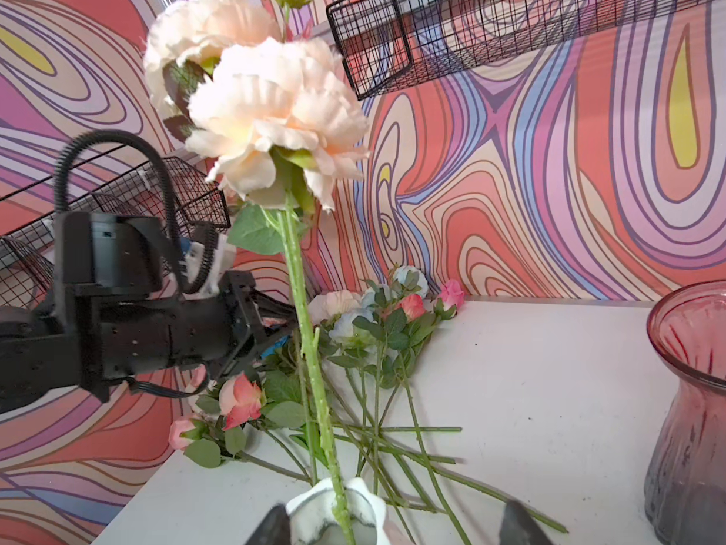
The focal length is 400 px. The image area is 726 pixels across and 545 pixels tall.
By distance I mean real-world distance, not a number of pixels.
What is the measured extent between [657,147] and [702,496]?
1.300 ft

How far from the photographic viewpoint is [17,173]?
0.60 m

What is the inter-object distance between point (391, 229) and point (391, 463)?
0.43 metres

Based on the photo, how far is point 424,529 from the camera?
411 mm

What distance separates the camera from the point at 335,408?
620 mm

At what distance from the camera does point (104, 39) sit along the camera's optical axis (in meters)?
0.69

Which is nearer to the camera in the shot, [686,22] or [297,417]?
[686,22]

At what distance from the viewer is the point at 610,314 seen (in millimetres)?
560

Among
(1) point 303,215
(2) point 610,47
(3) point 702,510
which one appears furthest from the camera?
(2) point 610,47

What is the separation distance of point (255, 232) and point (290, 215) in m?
0.03

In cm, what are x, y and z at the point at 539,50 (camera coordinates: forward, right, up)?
(51.1, 22.8, 26.5)

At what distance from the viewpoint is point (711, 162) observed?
462 mm

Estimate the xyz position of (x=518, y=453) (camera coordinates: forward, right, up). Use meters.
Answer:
(0.438, 0.183, -0.199)

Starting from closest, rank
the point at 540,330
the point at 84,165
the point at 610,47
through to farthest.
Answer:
the point at 610,47 → the point at 540,330 → the point at 84,165

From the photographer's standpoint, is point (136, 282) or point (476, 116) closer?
point (136, 282)

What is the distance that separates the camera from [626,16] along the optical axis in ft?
1.47

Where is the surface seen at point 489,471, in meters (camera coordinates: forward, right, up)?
(0.436, 0.148, -0.217)

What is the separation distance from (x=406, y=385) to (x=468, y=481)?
178 millimetres

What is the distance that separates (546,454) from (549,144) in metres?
0.39

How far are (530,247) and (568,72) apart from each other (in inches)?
9.67

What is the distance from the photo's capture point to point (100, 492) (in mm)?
660

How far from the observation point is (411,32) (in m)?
0.59

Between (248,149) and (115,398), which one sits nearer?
(248,149)
